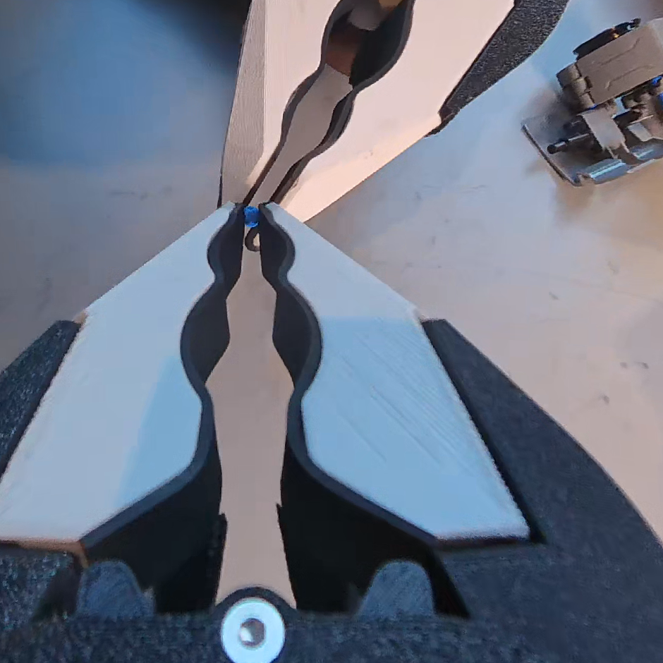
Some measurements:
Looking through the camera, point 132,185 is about 8.9 inches away.
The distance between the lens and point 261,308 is 9.0 inches.
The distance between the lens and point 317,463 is 2.9 inches.
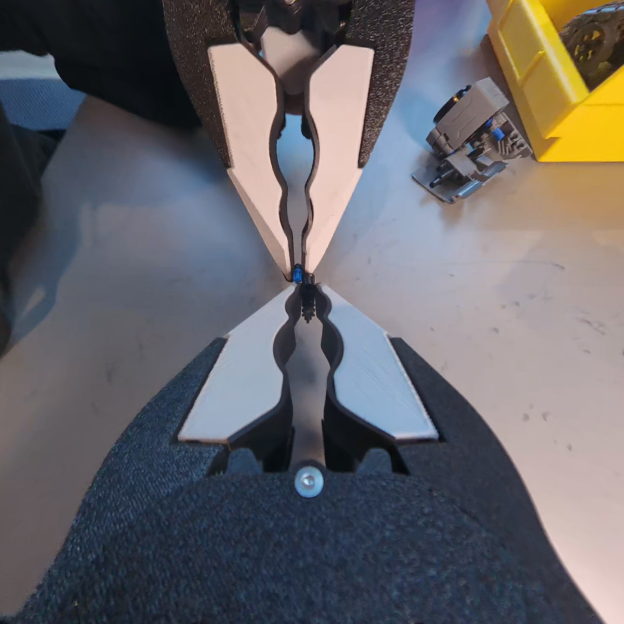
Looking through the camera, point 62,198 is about 8.0 inches away.
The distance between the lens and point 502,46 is 9.1 inches.
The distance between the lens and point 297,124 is 9.3 inches.
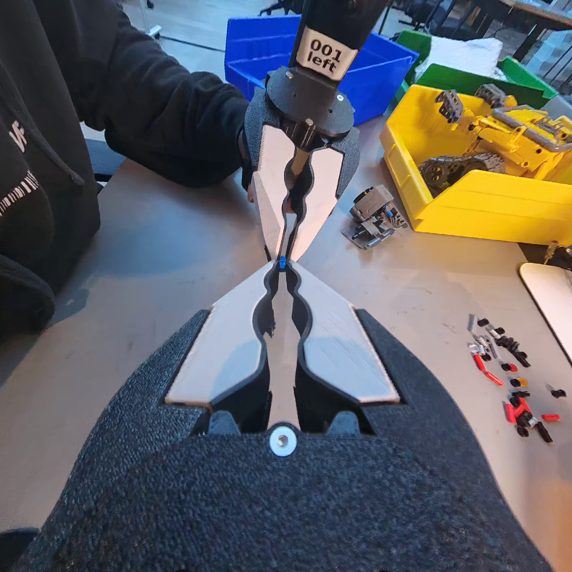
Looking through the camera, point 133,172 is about 12.1 inches away.
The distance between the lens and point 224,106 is 10.3 inches.
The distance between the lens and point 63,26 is 8.5 inches.
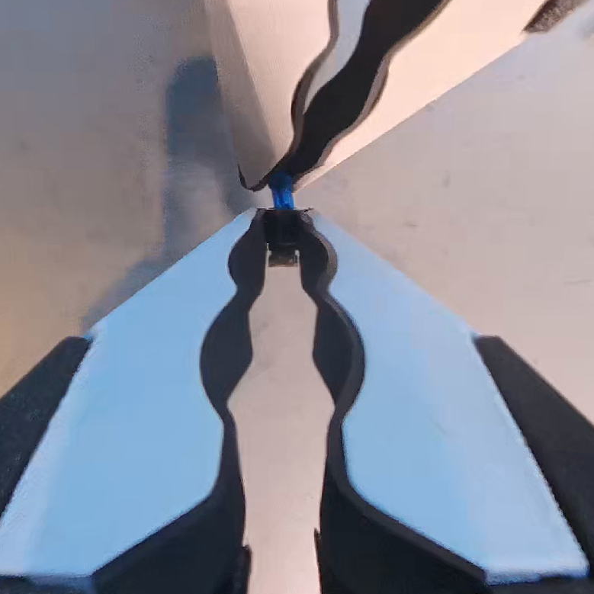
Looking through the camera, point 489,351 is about 3.7 inches away.
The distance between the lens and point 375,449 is 3.0 inches.
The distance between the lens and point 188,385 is 3.4 inches.
